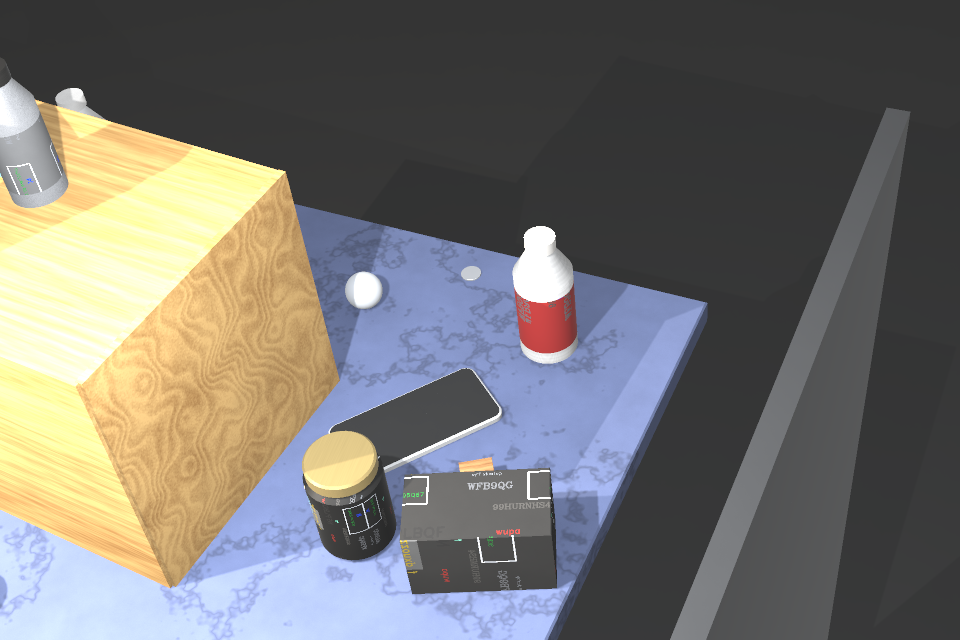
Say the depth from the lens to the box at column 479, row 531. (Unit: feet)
3.6 feet.
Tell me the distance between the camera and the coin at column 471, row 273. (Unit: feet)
4.8 feet.
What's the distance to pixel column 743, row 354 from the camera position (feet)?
7.4 feet.
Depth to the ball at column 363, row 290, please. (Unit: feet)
4.6 feet.
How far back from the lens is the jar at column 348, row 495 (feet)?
3.7 feet.
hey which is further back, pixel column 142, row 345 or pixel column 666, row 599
Pixel column 666, row 599.
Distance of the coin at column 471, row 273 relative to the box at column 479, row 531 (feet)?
1.3 feet.
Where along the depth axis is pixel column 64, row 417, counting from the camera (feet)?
3.5 feet.
